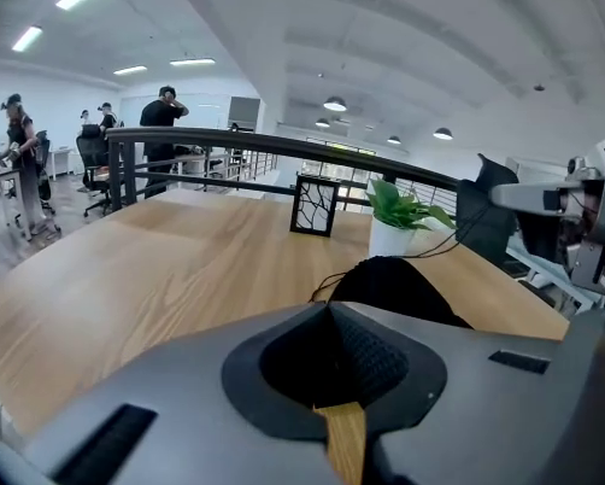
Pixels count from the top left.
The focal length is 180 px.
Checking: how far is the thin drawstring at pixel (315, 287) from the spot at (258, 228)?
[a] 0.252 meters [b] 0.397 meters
a

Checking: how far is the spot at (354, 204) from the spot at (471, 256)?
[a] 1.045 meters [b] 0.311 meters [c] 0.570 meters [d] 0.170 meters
c

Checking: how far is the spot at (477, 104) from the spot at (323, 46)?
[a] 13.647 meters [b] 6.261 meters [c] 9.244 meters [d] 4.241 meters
d

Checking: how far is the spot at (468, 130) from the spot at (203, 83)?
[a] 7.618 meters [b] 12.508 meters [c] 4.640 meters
a

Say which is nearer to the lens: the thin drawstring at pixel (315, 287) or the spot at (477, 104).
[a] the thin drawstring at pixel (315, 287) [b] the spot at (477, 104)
a

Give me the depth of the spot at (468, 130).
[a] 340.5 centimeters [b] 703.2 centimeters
a

